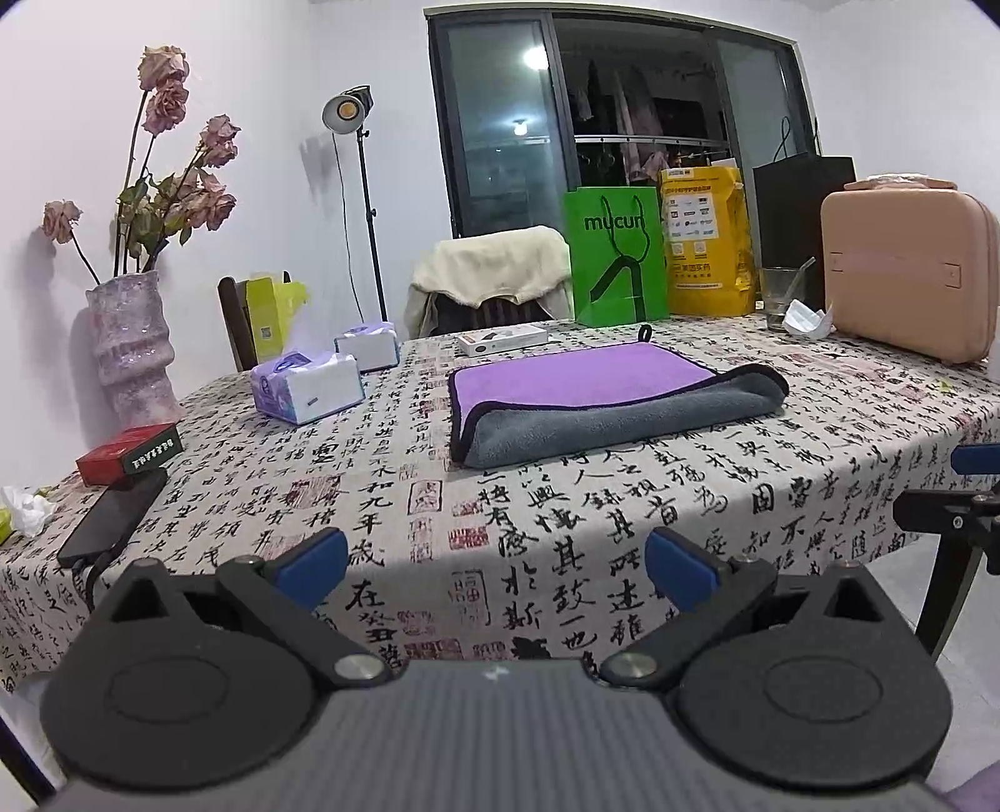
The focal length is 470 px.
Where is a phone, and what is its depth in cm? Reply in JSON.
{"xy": [116, 514], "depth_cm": 29.7}
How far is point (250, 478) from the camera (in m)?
0.369
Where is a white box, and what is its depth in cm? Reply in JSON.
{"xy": [480, 342], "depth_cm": 72.3}
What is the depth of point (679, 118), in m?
3.082
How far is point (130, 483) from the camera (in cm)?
35.4
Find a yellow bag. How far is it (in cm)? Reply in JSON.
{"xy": [706, 223], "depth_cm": 79.0}
